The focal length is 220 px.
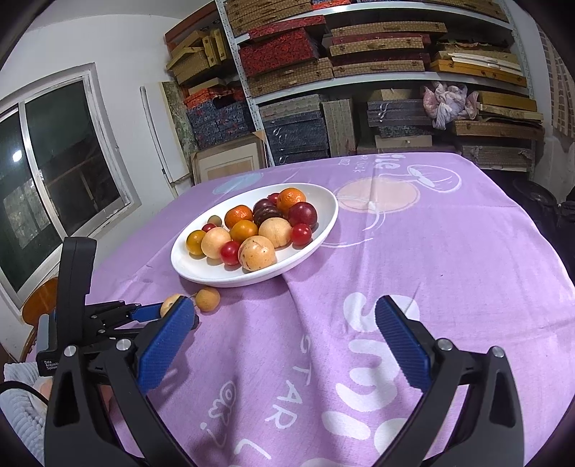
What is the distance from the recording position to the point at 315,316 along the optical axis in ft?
0.611

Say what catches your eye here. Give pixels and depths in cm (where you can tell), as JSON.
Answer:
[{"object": "plate", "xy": [323, 230]}, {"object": "tan fruit", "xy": [208, 299], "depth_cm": 22.2}, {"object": "pale fruit", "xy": [170, 301]}]

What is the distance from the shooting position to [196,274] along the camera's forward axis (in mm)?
272

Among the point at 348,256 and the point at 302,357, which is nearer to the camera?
the point at 302,357

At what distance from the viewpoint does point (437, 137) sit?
0.958 meters

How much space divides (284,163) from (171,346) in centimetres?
146.1

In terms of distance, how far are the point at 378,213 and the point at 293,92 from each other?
3.754 ft

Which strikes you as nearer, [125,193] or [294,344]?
[294,344]

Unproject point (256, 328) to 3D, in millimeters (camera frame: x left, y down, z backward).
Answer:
(26, 88, -197)

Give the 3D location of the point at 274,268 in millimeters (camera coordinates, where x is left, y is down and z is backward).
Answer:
(10, 31, -213)

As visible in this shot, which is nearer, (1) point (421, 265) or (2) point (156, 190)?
(1) point (421, 265)

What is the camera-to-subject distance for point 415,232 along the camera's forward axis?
0.253 meters

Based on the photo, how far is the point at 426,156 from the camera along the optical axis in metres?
0.481

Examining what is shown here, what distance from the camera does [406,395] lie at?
10.9 centimetres

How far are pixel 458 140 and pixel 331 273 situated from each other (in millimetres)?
1235

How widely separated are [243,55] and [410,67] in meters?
0.944

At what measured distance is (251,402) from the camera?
0.132 m

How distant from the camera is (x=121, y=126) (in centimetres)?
104.0
